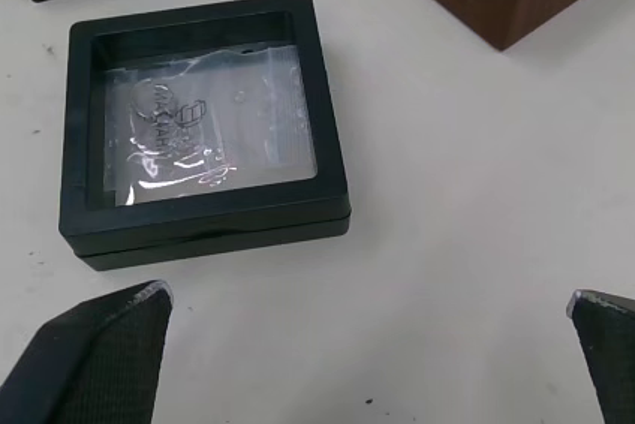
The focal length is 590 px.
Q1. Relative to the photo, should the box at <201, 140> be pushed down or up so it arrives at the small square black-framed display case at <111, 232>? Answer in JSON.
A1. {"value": "down"}

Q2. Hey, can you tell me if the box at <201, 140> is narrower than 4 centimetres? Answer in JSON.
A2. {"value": false}

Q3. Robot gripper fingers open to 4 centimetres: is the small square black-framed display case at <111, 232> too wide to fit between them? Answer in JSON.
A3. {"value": true}

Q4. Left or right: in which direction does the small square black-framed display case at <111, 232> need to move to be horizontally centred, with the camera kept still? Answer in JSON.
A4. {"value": "right"}

